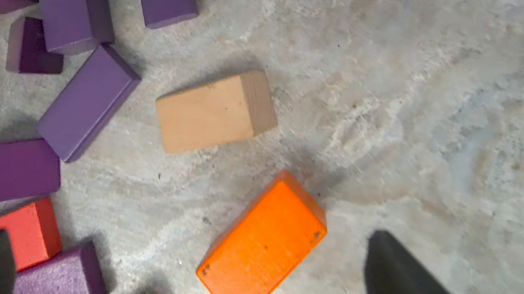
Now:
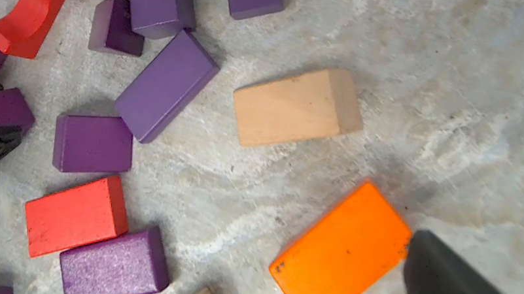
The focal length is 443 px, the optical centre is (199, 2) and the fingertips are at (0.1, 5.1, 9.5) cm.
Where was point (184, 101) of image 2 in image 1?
[107, 116]
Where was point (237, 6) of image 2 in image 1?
[152, 17]
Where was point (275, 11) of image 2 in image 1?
[190, 18]
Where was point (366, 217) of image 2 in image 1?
[284, 210]
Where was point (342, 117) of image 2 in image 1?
[256, 119]
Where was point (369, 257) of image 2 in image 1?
[287, 246]
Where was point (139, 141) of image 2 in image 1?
[65, 160]
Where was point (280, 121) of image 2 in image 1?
[200, 128]
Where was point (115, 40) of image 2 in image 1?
[32, 61]
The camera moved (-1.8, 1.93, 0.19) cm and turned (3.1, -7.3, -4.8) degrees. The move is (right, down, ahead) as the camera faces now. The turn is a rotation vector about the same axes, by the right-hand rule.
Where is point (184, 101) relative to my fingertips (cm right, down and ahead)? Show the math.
In image 1: (107, 116)
Lens distortion: small
Without the rotation = (107, 116) rotated by (-3.1, 7.3, 4.8) degrees = (154, 134)
Shift in y = 134 - 101 = 33 px
Pixels from centre = 134 - 2 = 132 px
Depth = (focal length × move down - pixels from centre × move ahead) / shift = (443 × 1.93 - 132 × 0.19) / 33 = (854.99 - 25.08) / 33 = 829.91 / 33 = 25.1 cm
Right of the camera ≈ -0.8 cm
Down from the camera ≈ 5.3 cm
From the fingertips = (right, down, depth) - fingertips = (-0.8, 5.3, 25.1) - (0.1, 5.1, 9.5) = (-0.9, 0.2, 15.6) cm
Between the fingers? no
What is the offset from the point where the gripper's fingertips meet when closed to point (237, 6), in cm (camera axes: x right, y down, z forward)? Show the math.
In image 1: (152, 17)
Lens distortion: small
Without the rotation = (152, 17) rotated by (-3.1, 7.3, 4.8) degrees = (206, 39)
Shift in y = 39 - 6 = 33 px
Pixels from centre = 39 - 2 = 37 px
Depth = (focal length × move down - pixels from centre × move ahead) / shift = (443 × 1.93 - 37 × 0.19) / 33 = (854.99 - 7.03) / 33 = 847.96 / 33 = 25.7 cm
Right of the camera = (x - centre x) × depth / focal length = (237 - 199) × 25.7 / 443 = 2.2 cm
Down from the camera = (y - centre y) × depth / focal length = (6 - 2) × 25.7 / 443 = 0.2 cm
From the fingertips = (right, down, depth) - fingertips = (2.2, 0.2, 25.7) - (0.1, 5.1, 9.5) = (2.1, -4.9, 16.2) cm
Between the fingers? no
